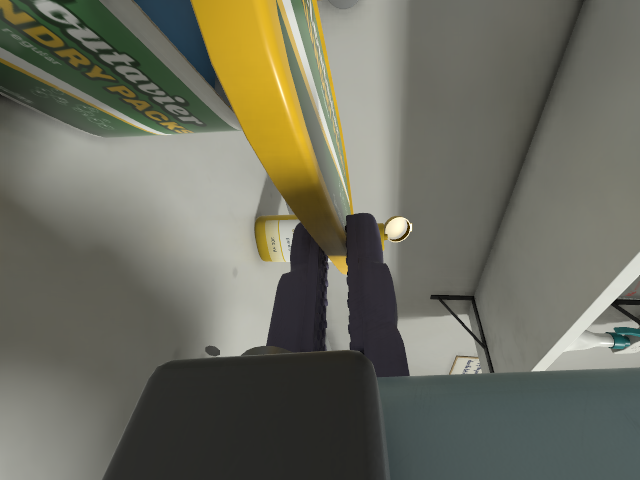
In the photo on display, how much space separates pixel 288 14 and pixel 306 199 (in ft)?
0.121

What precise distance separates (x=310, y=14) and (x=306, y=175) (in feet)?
0.272

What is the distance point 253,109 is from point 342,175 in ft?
0.395

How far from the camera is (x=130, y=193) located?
22.5cm

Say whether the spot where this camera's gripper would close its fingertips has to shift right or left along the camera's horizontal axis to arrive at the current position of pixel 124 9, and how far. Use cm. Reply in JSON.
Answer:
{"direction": "left", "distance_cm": 6.7}

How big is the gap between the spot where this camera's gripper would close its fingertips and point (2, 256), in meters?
0.170

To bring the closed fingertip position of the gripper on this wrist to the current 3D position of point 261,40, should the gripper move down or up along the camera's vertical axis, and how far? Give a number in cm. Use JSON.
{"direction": "up", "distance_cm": 2.2}

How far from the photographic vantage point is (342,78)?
43.9 cm

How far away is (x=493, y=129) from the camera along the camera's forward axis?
1.512 feet

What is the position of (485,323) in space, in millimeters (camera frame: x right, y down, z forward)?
(397, 200, 689)

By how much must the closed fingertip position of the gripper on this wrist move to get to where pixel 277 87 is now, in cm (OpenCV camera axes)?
(-0.9, -1.8, -7.9)

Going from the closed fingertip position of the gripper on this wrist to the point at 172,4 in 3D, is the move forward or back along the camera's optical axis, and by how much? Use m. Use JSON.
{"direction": "forward", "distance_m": 0.048}

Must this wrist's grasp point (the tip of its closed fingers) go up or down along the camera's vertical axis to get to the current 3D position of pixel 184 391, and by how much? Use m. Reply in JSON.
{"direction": "down", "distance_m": 0.022}

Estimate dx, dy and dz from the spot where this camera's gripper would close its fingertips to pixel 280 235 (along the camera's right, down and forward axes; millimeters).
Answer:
(-62, -4, 310)

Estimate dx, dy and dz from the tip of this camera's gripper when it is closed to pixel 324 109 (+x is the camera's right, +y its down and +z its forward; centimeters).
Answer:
(-0.1, -4.5, -1.2)

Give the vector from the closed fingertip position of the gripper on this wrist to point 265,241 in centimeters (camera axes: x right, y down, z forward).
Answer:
(-8.6, 0.5, 31.9)

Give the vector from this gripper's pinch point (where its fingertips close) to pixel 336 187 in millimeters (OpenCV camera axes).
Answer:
(4, -17, -7)

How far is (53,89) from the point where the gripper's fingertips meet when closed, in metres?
0.153

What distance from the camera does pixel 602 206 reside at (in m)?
0.317

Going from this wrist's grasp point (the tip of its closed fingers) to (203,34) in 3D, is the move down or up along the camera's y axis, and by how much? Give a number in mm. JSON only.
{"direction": "up", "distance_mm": 23}
